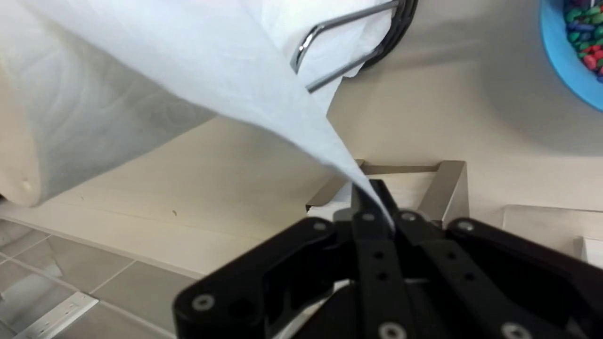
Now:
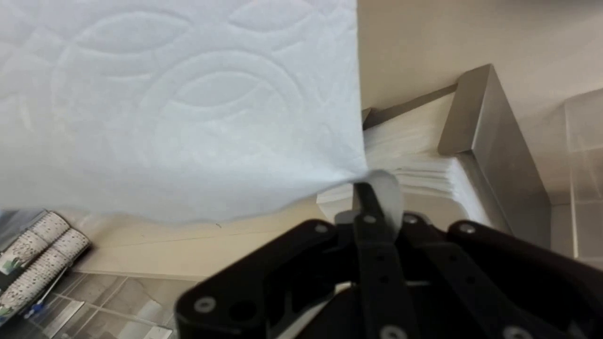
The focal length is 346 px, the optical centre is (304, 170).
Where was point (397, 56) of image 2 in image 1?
[400, 130]
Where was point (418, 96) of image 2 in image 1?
[404, 164]
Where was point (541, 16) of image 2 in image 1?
[509, 142]
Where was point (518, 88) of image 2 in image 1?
[478, 185]
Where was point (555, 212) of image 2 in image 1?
hidden
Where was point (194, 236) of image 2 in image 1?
[140, 216]
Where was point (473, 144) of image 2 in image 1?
[443, 217]
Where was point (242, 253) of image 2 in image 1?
[191, 246]
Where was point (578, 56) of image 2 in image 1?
[524, 178]
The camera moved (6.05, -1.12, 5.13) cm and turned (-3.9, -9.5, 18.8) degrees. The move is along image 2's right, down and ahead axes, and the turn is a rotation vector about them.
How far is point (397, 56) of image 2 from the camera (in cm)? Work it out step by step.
Same point in image 1: (400, 130)
Lens distortion: small
With the camera's turn undone = (400, 130) rotated by (3.9, 9.5, -18.8) degrees = (442, 62)
Parallax in x = 442 - 397 = 45 px
Pixels from centre = 442 - 304 = 138 px
Depth = (focal length * move right - pixels from centre * move ahead) / parallax = (346 * 6.05 - 138 * 5.13) / 45 = (2093.3 - 707.94) / 45 = 1385.36 / 45 = 30.8 cm
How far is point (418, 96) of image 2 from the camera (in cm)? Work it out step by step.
Same point in image 1: (404, 164)
Lens distortion: small
With the camera's turn undone = (404, 164) rotated by (3.9, 9.5, -18.8) degrees = (458, 96)
Parallax in x = 458 - 418 = 40 px
Pixels from centre = 458 - 304 = 154 px
Depth = (focal length * move right - pixels from centre * move ahead) / parallax = (346 * 6.05 - 154 * 5.13) / 40 = (2093.3 - 790.02) / 40 = 1303.28 / 40 = 32.6 cm
